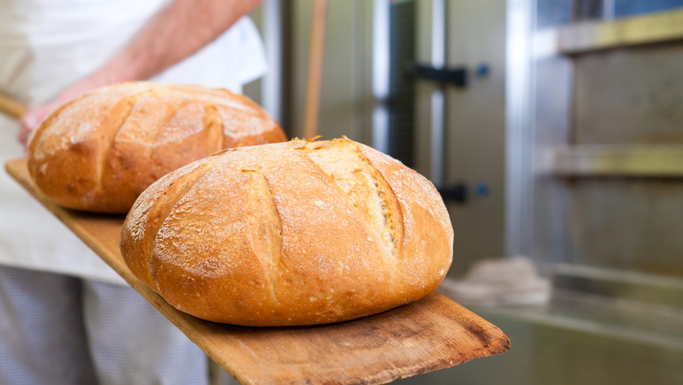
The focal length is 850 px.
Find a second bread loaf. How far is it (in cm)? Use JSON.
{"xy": [136, 139], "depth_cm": 87.8}
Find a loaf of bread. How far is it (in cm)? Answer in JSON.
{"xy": [290, 234], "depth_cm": 68.1}
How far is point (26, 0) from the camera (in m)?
1.215
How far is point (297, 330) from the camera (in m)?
0.693
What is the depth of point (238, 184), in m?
0.700
